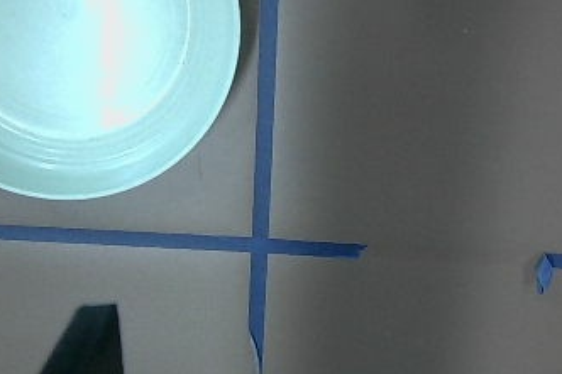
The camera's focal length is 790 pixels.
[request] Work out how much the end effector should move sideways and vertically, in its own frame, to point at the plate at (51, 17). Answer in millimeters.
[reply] left by 150 mm, up by 42 mm
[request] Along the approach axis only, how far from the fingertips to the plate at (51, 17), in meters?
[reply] roughly 0.276 m
